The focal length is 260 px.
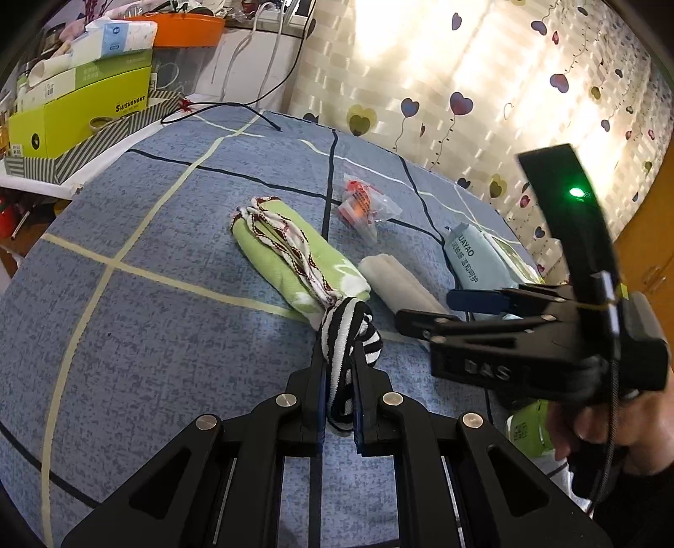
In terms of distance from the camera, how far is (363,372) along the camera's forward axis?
94 mm

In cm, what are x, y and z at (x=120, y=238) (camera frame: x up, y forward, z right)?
(3.5, 15.3, -17.2)

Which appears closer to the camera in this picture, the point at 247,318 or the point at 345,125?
the point at 247,318

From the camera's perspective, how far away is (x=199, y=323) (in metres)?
0.146

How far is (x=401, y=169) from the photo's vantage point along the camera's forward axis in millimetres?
478

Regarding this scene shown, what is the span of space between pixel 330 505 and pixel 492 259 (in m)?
0.273

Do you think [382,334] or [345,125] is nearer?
[382,334]

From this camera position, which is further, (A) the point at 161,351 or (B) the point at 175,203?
(B) the point at 175,203

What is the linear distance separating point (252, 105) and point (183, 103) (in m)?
0.171

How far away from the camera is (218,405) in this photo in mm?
121

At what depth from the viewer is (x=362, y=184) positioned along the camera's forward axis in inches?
10.77

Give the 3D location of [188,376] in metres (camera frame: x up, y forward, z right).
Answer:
(-0.053, 0.123, -0.083)

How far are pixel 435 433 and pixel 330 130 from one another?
21.27 inches

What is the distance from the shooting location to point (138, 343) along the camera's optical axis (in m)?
0.120

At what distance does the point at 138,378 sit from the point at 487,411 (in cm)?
26.7

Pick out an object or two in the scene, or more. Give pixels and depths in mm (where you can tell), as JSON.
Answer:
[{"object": "striped cloth", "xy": [352, 337], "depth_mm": 108}, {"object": "boxes", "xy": [80, 106]}]

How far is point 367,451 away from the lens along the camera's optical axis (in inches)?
2.57

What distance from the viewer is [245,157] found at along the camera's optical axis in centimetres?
28.7
